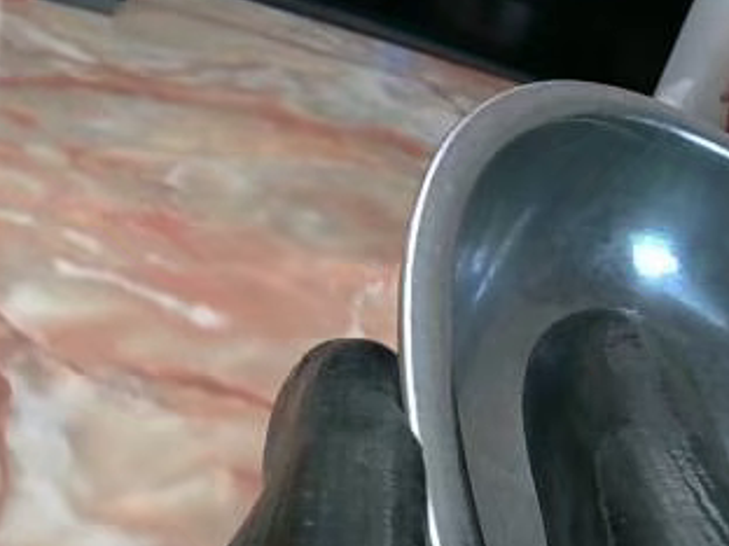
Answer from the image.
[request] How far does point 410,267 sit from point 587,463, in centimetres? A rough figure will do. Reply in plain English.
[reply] Point 587,463 and point 410,267 sit about 3 centimetres from each other.
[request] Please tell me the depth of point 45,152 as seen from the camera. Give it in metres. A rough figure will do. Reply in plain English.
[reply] Seen from the camera, point 45,152 lies at a depth of 0.49 metres.
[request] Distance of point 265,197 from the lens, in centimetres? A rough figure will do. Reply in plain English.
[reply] The depth of point 265,197 is 52 centimetres.
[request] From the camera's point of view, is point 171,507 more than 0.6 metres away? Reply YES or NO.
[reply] NO.
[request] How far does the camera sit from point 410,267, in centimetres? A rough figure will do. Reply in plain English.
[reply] The estimated depth of point 410,267 from the camera is 10 centimetres.
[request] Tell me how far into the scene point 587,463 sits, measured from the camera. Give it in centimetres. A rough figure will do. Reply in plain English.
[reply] Measured from the camera, point 587,463 is 8 centimetres away.
